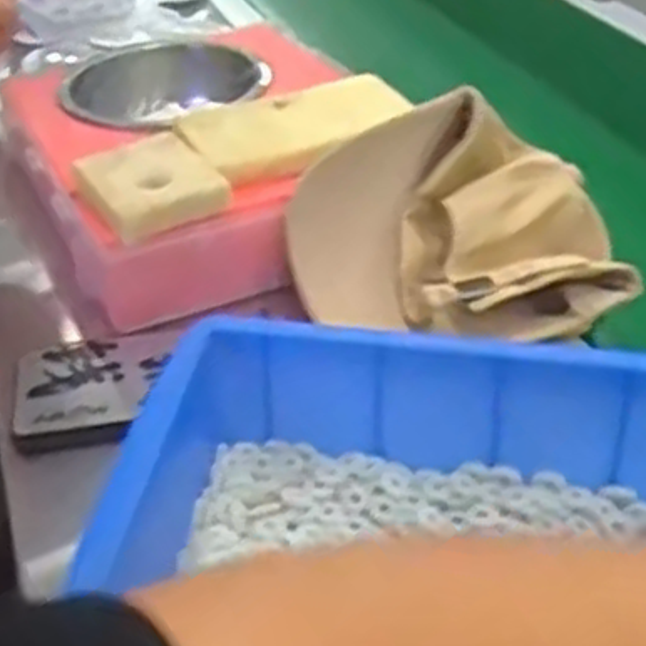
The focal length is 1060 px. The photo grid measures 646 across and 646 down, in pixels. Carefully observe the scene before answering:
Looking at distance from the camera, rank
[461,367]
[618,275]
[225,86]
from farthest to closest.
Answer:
[225,86] > [618,275] > [461,367]

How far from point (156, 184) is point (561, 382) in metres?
0.286

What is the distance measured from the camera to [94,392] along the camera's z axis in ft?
1.976

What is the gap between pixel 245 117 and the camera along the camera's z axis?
0.724 metres

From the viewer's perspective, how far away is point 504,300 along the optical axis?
608 millimetres

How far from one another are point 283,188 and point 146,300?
0.366ft

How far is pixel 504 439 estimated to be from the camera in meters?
0.517

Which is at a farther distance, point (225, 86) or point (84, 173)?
point (225, 86)

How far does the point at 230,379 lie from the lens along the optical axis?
0.517 meters

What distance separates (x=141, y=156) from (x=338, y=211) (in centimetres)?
13.5

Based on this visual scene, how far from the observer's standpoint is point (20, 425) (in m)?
0.572

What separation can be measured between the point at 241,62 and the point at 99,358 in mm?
330

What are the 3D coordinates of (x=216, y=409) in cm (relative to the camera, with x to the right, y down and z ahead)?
(-5.2, 4.2, 52.4)

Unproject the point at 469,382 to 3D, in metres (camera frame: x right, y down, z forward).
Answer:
(0.067, 0.026, 0.503)

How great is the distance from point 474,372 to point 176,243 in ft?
0.721

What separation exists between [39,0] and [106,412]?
47.9 centimetres

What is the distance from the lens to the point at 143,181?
65.7 cm

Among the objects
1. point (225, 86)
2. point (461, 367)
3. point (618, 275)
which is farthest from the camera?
point (225, 86)

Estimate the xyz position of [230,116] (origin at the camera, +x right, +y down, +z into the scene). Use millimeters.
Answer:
(-64, -143, 722)

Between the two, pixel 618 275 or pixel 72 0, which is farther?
pixel 72 0

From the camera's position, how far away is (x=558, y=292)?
0.618m

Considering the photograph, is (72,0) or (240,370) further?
(72,0)

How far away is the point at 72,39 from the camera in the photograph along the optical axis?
3.101 ft
